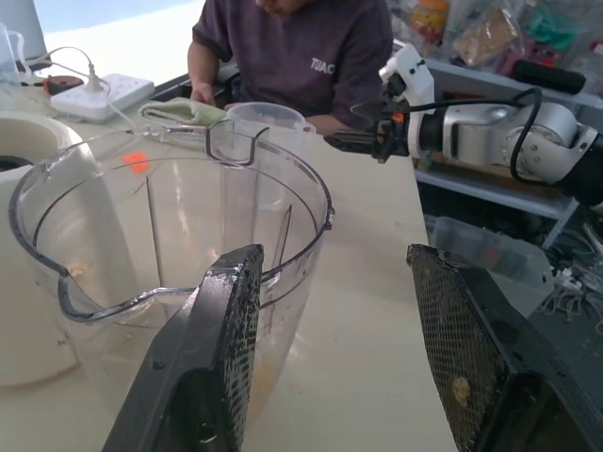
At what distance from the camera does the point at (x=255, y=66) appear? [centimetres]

~94.6 cm.

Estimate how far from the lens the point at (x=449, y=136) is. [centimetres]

~38.6 cm.

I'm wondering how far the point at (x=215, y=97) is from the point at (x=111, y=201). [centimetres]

~89.7 cm.

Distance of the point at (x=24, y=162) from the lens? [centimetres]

~24.4 cm.

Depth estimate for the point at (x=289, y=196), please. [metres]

~0.205 m.

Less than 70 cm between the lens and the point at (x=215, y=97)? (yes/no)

No.

